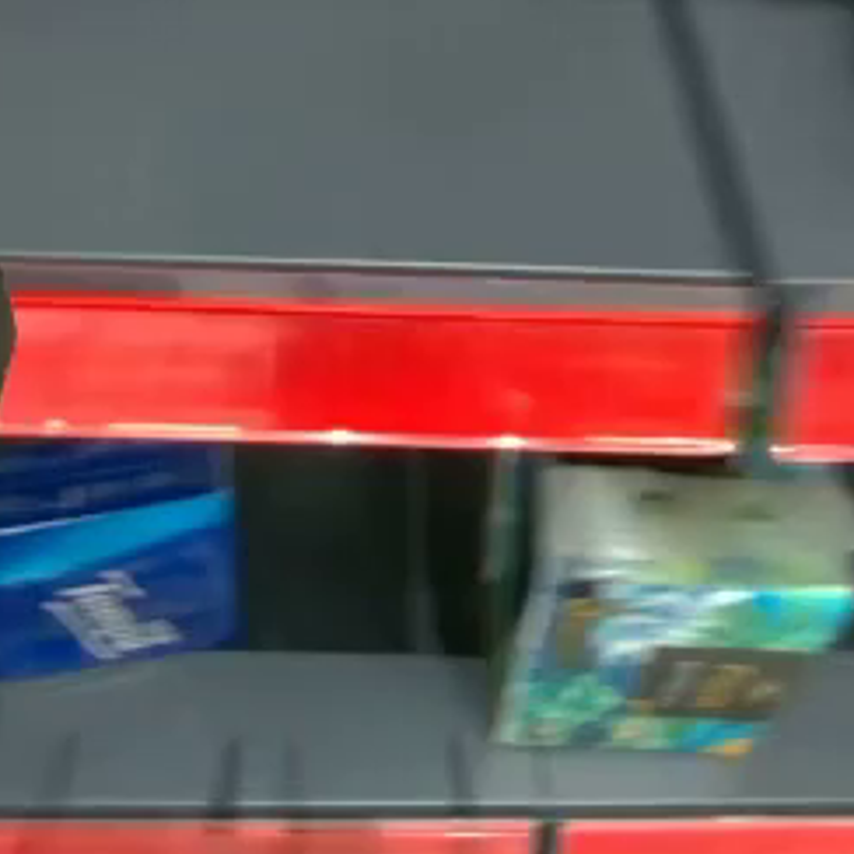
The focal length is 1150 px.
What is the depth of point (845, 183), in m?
0.30
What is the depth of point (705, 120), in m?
0.31
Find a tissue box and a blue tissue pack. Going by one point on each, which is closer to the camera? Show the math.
Tissue box: at (698, 589), depth ≈ 44.9 cm
Blue tissue pack: at (92, 586), depth ≈ 55.1 cm
Depths: 44.9 < 55.1
Closer to the camera: tissue box
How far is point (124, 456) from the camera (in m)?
0.53
